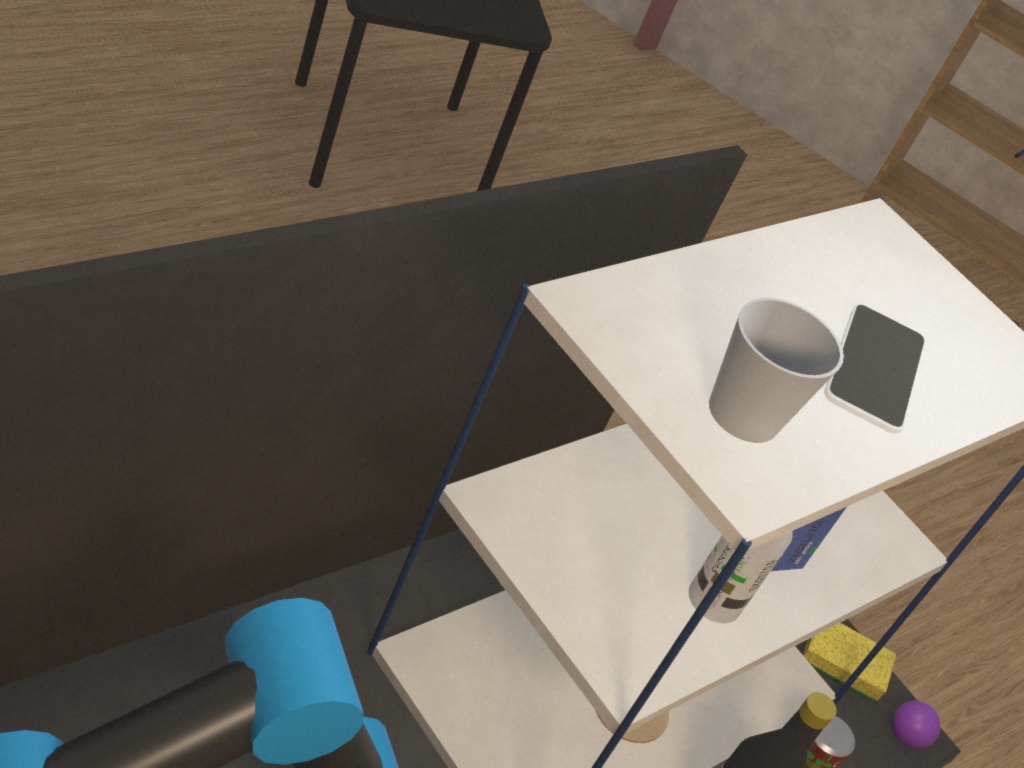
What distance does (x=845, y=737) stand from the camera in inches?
62.78

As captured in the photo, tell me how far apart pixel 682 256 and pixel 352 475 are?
680 mm

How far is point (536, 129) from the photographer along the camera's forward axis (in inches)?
145.24

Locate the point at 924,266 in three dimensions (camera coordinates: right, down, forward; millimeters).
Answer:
(421, -120, 1505)

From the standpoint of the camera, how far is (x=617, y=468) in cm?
155.3

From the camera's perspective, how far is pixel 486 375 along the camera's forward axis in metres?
1.347

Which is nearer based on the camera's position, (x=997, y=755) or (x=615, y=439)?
(x=615, y=439)

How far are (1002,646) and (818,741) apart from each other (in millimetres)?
1475

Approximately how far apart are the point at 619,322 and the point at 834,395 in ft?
0.655

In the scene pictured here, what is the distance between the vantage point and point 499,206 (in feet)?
5.447

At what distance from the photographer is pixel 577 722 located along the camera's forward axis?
164.5cm

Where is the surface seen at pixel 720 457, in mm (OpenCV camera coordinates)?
(170, 60, 1200)

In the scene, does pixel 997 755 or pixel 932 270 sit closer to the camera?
pixel 932 270

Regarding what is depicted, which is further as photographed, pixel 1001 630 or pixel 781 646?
pixel 1001 630

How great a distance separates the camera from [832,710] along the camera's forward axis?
54.76 inches

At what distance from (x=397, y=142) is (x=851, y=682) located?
2.046 metres

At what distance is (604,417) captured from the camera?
2208mm
